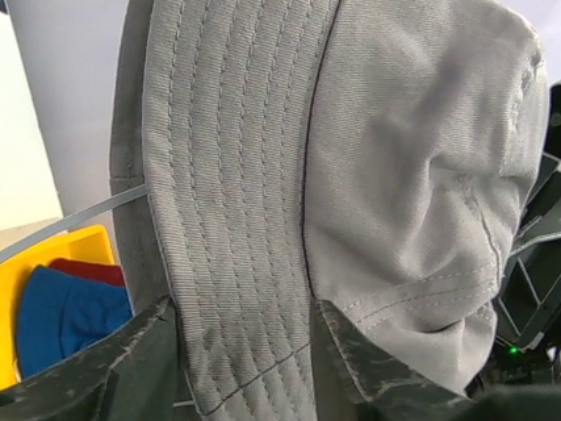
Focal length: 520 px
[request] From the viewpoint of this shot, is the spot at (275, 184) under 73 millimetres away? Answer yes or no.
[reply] no
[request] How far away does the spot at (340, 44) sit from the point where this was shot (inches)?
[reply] 7 inches.
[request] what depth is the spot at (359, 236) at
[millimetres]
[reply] Around 173 millimetres.
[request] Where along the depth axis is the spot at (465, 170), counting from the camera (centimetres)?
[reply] Roughly 19 centimetres from the viewpoint.
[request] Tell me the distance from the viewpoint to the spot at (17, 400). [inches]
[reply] Depth: 3 inches.
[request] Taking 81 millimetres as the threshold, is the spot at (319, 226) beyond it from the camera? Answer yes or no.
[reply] yes
